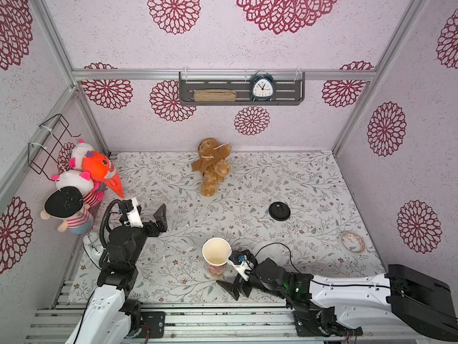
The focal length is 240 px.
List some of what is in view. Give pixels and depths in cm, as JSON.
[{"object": "black cup lid", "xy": [279, 211], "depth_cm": 100.7}, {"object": "teal alarm clock", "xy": [262, 88], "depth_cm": 91.6}, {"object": "brown teddy bear plush", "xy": [212, 160], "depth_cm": 109.1}, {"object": "black-haired doll plush", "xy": [68, 204], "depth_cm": 78.4}, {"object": "black wire basket", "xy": [44, 154], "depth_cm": 76.8}, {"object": "pink white pig plush", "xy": [74, 177], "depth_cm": 85.8}]
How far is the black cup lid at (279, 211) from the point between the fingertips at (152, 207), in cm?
52.1
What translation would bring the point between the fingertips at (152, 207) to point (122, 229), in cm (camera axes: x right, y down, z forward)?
-3.5, 3.2, -18.4
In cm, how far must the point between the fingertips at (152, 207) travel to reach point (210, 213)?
28.9
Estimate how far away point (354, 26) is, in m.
0.835
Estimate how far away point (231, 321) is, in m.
0.772
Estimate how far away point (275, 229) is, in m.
0.975
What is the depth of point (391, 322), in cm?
52.8
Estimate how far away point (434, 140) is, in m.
0.738
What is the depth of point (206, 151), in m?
1.118
